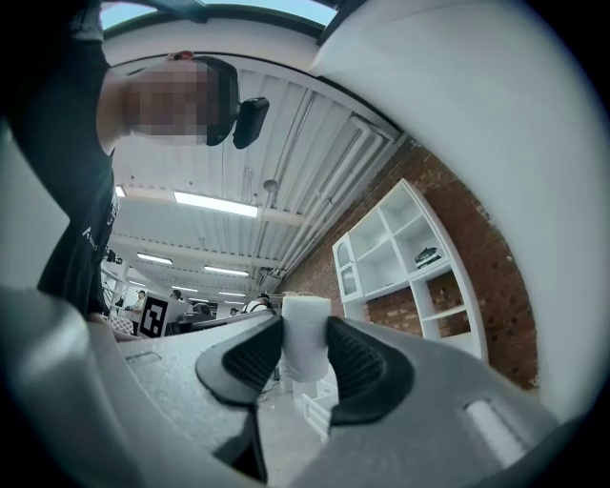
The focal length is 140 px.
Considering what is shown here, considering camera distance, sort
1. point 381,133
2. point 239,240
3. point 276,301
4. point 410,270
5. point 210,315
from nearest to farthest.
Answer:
1. point 210,315
2. point 410,270
3. point 381,133
4. point 239,240
5. point 276,301

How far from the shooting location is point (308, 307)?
0.11m

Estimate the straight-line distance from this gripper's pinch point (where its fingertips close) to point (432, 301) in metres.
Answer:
1.15

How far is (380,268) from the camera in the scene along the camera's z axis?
127.4 centimetres

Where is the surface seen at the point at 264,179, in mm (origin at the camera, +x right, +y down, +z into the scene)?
(-622, -918, 1918)

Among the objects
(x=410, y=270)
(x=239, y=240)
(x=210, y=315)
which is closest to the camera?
(x=210, y=315)

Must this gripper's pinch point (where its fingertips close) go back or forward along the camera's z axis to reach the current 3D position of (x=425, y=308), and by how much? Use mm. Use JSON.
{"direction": "forward", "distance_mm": 605}

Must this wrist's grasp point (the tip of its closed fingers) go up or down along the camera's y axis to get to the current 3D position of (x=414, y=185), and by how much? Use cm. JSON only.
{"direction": "up", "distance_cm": 58.6}

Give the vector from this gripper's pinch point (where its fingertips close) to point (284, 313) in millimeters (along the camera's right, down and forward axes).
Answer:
(-12, 2, 2)

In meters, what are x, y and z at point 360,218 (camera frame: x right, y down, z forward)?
(0.664, -0.318, 1.749)

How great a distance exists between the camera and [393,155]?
1.31 meters

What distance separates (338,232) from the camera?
2.19 meters

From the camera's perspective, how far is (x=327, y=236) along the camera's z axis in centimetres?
251.0

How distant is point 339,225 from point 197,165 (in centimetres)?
222.0

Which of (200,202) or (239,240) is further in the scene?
(239,240)

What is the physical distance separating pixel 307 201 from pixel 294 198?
23.2 cm

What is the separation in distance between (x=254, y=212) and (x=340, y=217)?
1.28 m

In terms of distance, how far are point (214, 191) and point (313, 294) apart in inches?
97.76

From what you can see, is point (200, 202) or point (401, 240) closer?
point (401, 240)

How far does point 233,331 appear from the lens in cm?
7.1

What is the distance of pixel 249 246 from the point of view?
348.6 cm

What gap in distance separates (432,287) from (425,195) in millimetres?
741

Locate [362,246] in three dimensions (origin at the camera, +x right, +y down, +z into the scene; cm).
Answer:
(55.3, 2.5, 141.3)

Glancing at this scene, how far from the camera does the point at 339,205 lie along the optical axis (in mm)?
1968

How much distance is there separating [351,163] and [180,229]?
3.58m

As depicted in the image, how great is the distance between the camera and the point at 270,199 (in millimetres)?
2262

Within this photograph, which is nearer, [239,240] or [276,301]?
[239,240]
